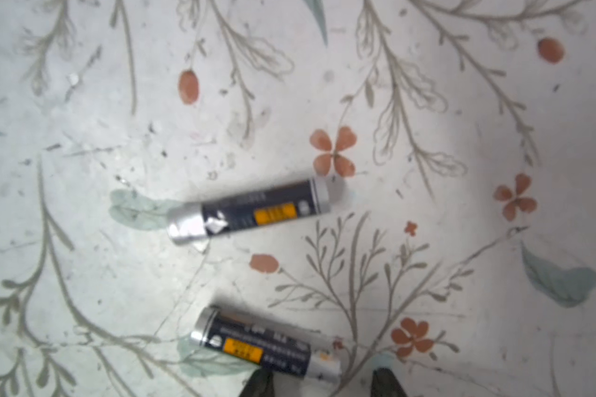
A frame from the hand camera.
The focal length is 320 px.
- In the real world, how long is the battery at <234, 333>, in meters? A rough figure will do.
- Roughly 0.04 m
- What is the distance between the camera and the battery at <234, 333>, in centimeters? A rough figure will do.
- Roughly 9 cm
